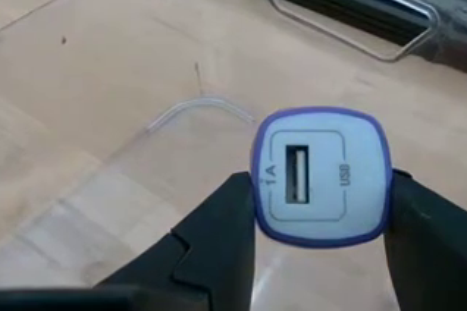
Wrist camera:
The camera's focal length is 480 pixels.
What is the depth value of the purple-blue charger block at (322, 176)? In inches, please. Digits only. 3.8
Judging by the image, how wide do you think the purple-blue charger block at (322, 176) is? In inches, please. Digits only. 1.1
